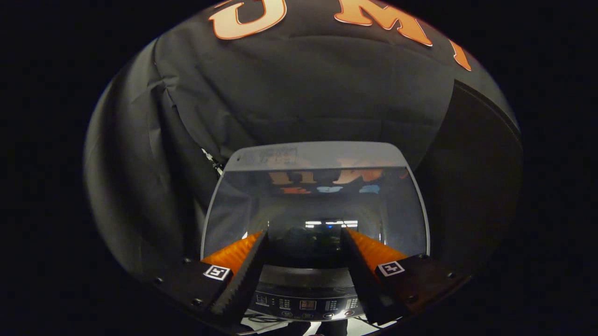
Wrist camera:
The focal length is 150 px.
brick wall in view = 0
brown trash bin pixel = not in this picture
camera range to the booth wall at (303, 93) (millimeters) = 436
